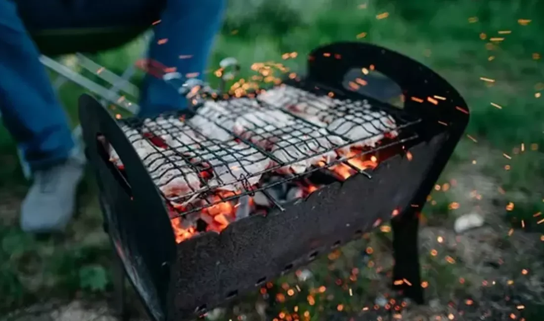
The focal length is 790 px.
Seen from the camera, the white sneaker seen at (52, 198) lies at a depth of 192.0 cm.
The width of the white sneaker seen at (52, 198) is 11.9 cm.
